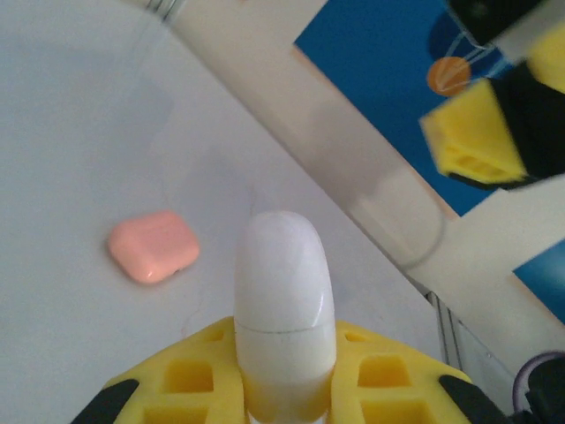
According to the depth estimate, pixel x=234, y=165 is 418 millimetres from the camera.
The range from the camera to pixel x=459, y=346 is 537 millimetres.
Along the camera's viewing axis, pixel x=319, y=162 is 639 millimetres out.
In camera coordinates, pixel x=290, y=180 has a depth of 516 millimetres.
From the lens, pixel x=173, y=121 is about 388 millimetres away.
